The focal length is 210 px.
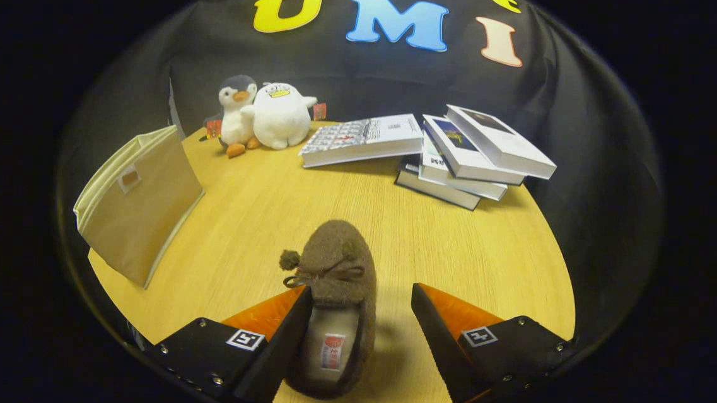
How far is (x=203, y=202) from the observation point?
1.092ft

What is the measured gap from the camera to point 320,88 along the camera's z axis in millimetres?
647

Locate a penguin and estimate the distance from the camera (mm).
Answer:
(237,115), 395 mm

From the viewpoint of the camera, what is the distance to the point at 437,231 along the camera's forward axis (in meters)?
0.289

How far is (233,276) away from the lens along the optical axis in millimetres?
227

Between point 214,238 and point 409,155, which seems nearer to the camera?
point 214,238

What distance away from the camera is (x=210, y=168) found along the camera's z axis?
0.419m

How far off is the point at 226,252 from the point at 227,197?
14.4 centimetres

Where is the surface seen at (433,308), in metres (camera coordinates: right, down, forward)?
(0.045, 0.073, 0.102)

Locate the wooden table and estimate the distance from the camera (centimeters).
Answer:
[456, 257], 25.6 centimeters

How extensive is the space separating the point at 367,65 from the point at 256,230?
0.687 meters

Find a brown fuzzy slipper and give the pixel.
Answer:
[337,270]

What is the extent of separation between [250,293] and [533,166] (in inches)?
18.86

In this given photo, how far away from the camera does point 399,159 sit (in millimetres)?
414

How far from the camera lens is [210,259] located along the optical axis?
244 millimetres

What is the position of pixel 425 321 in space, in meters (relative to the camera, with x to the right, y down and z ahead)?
(0.042, 0.085, 0.104)

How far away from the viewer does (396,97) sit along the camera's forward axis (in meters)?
0.647

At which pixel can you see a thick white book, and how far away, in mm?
[362, 139], 367 mm

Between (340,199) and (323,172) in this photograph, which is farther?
(323,172)

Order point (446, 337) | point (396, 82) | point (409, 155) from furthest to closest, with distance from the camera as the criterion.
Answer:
1. point (396, 82)
2. point (409, 155)
3. point (446, 337)

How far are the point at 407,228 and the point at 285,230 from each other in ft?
0.588

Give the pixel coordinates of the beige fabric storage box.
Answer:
(141, 204)
